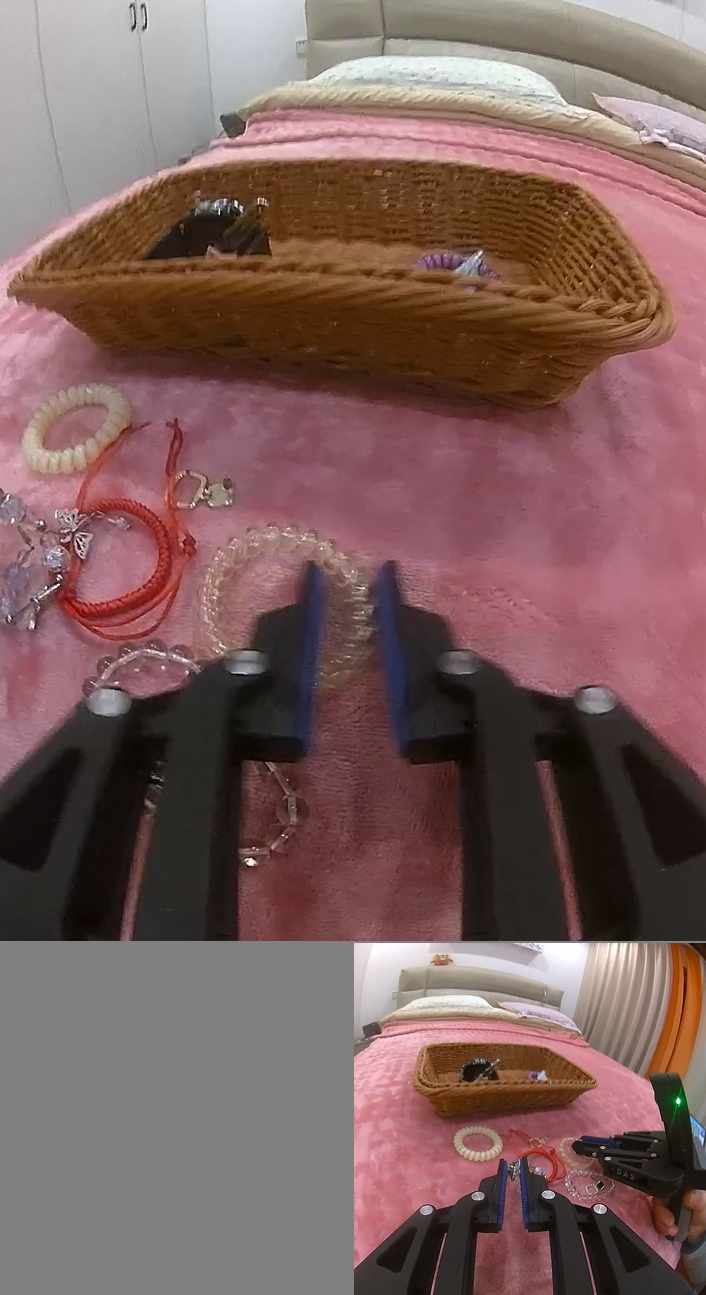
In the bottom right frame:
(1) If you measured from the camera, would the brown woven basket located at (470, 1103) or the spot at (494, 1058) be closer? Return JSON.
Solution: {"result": "brown woven basket located at (470, 1103)"}
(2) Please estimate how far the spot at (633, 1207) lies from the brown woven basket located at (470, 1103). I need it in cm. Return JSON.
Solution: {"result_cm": 23.8}
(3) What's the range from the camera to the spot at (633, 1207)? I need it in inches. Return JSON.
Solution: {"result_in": 6.0}
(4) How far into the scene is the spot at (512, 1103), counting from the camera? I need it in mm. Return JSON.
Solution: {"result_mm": 229}
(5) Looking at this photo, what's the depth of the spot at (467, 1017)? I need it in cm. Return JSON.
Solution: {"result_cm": 91.6}
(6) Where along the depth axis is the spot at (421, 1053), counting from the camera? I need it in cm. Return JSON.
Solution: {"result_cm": 21.2}
